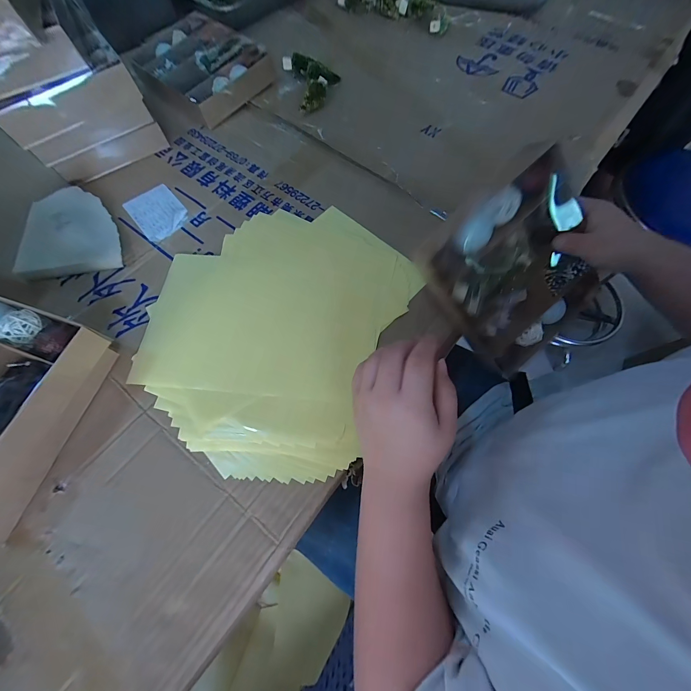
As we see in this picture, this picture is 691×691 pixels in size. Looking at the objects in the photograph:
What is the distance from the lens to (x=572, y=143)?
1.561 ft

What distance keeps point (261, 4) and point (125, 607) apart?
1063 mm

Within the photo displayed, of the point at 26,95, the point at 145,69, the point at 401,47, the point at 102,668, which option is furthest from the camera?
the point at 401,47

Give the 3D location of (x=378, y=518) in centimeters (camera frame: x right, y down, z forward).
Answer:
(2.7, 14.4, 24.9)

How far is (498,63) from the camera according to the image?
57.9 cm

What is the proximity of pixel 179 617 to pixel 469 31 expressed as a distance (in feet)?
3.435

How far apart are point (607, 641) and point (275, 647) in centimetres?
91.8

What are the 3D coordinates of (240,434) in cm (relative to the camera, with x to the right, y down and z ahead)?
(-11.2, 9.5, 31.9)

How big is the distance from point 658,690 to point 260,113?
0.733 m

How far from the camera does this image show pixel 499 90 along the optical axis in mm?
543

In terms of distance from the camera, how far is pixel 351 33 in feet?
2.168

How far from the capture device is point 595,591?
0.151 metres

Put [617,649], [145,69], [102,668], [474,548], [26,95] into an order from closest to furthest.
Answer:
[617,649] < [474,548] < [102,668] < [26,95] < [145,69]

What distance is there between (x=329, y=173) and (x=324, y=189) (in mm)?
24

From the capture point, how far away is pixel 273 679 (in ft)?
2.354

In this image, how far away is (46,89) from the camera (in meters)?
0.366

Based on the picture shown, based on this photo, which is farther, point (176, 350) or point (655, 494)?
point (176, 350)

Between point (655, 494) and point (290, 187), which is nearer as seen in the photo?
point (655, 494)

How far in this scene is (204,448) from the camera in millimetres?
315

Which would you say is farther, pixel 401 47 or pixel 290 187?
pixel 401 47

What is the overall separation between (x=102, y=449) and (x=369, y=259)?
1.256 feet

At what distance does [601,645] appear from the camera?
0.135 meters

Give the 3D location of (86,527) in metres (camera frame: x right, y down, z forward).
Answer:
(-0.248, 0.174, 0.287)
